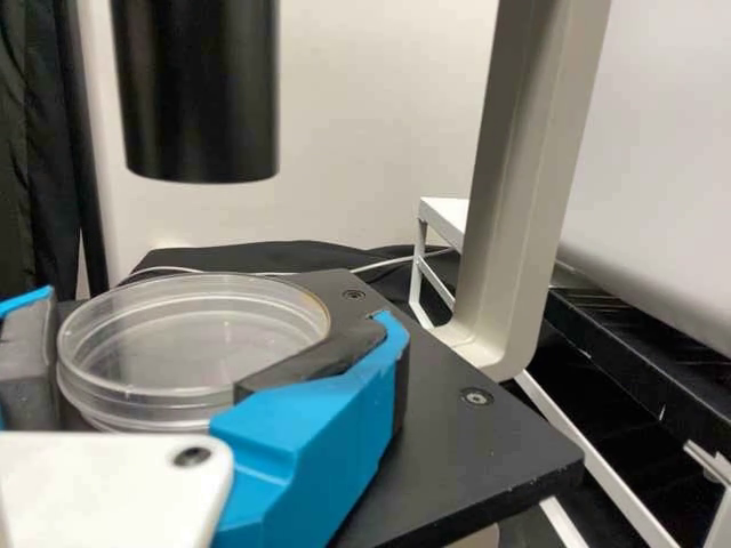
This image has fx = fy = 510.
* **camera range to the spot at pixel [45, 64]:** 55.2cm
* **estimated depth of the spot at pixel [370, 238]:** 76.7cm
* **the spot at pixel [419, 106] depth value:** 70.4cm
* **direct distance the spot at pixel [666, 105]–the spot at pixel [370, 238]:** 53.1cm
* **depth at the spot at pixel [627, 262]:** 29.0cm
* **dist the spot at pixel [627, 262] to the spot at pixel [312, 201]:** 49.6cm
